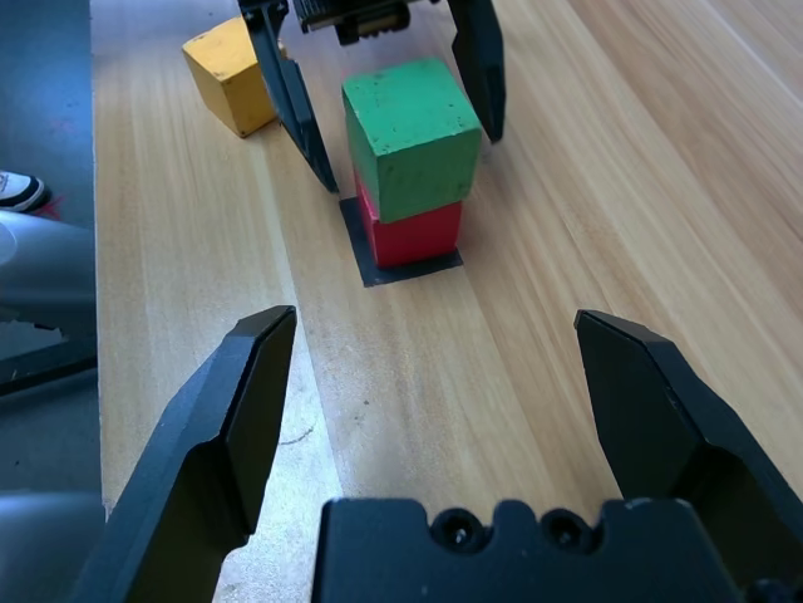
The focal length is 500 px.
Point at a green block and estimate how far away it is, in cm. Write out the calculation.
Position in the image: (414, 128)
Edges: (395, 68), (435, 208)
Span in pixels = √((435 − 395)² + (208 − 68)²) = 146 px
Actual span ≈ 5.4 cm
Distance from the camera = focal length × actual span ÷ span in pixels = 500 × 5.4 ÷ 146 = 18.5 cm
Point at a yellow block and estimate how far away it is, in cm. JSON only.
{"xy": [221, 59], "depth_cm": 24.9}
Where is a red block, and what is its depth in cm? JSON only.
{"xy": [424, 235], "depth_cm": 22.0}
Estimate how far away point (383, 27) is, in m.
0.219
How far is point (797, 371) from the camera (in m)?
0.209
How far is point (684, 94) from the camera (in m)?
0.286
